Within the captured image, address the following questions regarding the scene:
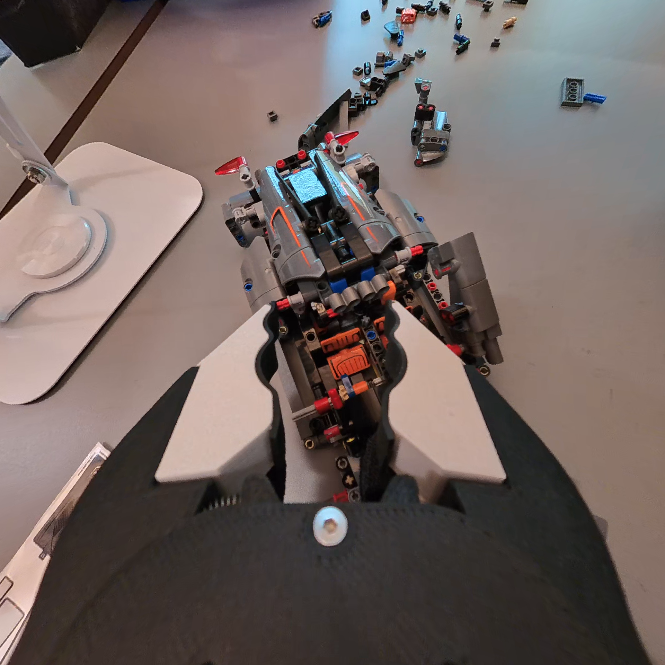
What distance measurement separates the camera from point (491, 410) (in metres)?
0.076

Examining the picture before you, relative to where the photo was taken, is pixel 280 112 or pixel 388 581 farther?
pixel 280 112

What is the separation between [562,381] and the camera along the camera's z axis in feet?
0.564

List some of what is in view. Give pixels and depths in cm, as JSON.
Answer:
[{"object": "grey table", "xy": [540, 396], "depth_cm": 17.0}, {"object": "blue pin", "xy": [595, 98], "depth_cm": 23.7}, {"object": "small grey sub-assembly", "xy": [430, 139], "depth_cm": 22.6}]

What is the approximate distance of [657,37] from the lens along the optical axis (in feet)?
0.855

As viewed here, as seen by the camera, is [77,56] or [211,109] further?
[77,56]

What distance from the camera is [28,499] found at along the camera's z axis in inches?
7.02

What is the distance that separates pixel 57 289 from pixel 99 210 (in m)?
0.081

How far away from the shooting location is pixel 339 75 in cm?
28.7

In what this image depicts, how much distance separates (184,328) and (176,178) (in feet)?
0.493

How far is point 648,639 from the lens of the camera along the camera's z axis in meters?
0.131

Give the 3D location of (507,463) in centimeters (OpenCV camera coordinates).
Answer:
(3.9, 3.0, 6.3)

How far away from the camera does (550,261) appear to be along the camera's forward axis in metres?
0.199

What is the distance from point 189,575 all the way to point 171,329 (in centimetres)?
19.7

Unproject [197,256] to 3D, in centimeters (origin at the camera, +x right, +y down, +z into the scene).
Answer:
(-11.1, -6.3, 23.0)

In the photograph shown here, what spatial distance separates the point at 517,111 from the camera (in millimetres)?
248

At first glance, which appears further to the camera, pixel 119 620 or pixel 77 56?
pixel 77 56

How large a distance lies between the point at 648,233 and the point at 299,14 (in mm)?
424
